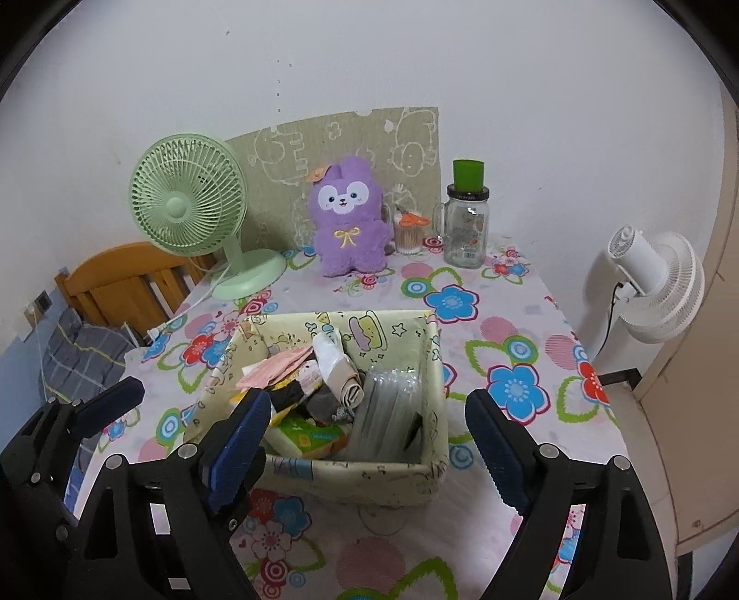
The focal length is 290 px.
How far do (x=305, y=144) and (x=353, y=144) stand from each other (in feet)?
0.311

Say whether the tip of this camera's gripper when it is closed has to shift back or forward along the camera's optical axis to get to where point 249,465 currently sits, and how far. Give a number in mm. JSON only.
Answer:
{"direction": "back", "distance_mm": 47}

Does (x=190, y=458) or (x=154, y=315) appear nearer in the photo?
(x=190, y=458)

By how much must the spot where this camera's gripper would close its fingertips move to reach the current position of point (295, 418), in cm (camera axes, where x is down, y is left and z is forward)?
(5.3, 6.3, 10.1)

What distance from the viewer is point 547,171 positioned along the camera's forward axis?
46.3 centimetres

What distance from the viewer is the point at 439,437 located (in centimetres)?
16.2

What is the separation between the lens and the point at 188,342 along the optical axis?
418mm

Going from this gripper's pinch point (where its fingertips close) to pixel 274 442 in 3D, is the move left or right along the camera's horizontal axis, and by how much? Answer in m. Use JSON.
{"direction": "left", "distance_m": 0.077}

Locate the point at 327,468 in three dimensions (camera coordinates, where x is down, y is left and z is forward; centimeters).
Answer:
(9.2, 2.4, 15.4)

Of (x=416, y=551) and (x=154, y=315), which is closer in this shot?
(x=416, y=551)

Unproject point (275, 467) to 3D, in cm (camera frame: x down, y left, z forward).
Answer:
(9.7, 5.9, 15.7)

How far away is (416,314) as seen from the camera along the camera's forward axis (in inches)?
10.21

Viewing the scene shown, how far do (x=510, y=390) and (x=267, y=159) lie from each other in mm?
590

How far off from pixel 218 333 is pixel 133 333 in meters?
0.712

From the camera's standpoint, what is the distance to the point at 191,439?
0.173 m

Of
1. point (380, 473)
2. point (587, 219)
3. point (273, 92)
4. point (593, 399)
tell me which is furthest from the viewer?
point (587, 219)

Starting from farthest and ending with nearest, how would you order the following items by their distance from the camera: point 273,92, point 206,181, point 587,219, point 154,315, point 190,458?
point 154,315 > point 587,219 > point 273,92 > point 206,181 > point 190,458

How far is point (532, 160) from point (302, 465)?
642 millimetres

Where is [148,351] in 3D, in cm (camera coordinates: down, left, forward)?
(6.5, 40.3, 40.9)

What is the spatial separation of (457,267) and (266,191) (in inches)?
16.63

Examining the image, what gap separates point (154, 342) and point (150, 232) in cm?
20.3

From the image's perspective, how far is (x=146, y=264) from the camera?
62.4 cm

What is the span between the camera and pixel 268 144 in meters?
0.478

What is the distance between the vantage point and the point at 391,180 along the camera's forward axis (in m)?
0.523

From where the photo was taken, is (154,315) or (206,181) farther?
(154,315)

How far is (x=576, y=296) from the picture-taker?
654 mm

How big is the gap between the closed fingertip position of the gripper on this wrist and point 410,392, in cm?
8.7
